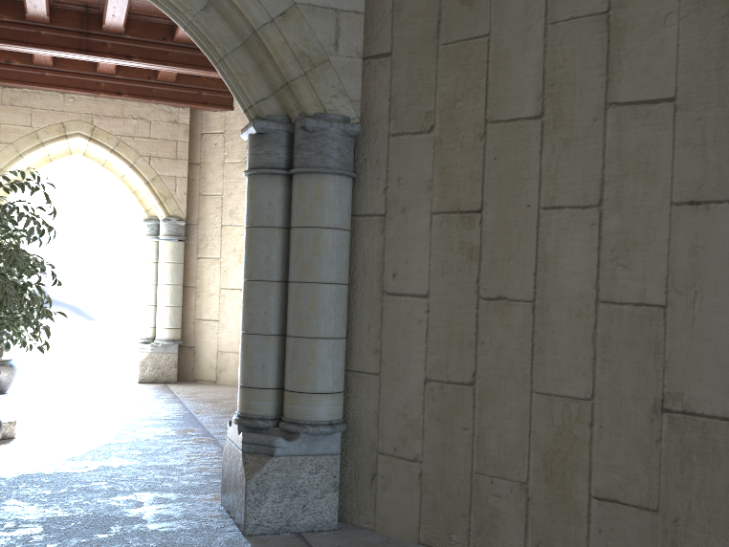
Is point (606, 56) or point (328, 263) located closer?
point (606, 56)

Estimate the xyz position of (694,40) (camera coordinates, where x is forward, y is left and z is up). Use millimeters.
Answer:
(2756, -1069, 754)

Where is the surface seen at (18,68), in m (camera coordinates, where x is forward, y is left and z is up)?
(8.53, 3.37, 2.00)

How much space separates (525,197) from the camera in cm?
316

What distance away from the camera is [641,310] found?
2.82m

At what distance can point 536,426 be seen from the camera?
307 cm

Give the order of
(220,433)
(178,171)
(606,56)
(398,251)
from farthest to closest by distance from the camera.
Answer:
(178,171)
(220,433)
(398,251)
(606,56)

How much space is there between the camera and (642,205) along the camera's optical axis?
9.33ft

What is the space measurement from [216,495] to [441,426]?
137cm

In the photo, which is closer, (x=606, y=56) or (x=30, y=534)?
(x=606, y=56)

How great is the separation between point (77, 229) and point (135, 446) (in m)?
5.83

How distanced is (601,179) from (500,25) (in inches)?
29.9

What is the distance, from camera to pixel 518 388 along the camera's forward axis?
10.3 feet

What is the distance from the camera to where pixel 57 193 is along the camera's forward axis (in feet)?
34.5

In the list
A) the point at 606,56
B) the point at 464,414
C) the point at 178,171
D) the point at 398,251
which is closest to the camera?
the point at 606,56

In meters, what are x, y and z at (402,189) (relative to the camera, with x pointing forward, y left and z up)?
(3.57, -0.16, 0.35)

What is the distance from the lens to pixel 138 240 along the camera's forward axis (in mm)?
10805

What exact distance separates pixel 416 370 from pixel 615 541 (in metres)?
1.04

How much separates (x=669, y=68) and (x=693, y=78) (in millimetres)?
94

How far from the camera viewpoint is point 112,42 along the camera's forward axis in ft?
24.2

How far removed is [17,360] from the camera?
1113 centimetres

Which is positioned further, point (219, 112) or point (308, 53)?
point (219, 112)

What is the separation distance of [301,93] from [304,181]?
36cm
